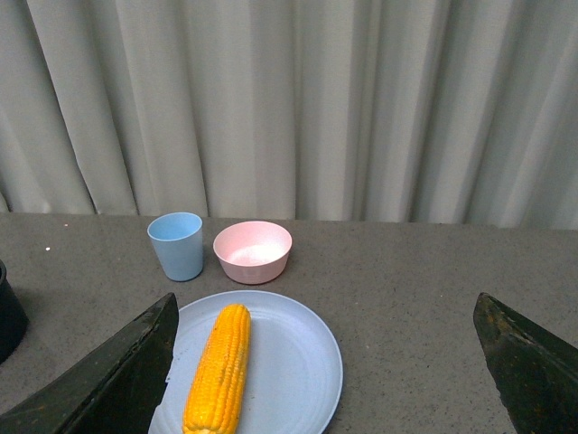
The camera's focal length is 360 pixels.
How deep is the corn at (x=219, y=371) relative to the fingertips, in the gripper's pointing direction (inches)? 6.0
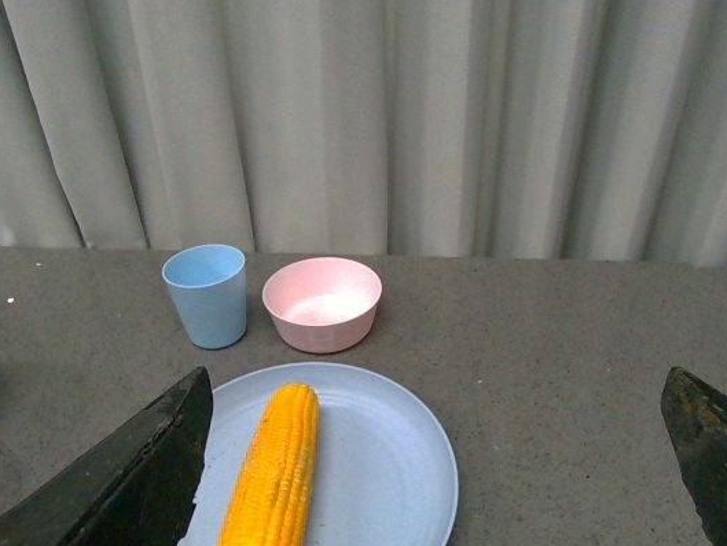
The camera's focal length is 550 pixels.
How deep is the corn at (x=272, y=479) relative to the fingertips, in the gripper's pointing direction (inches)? 6.2
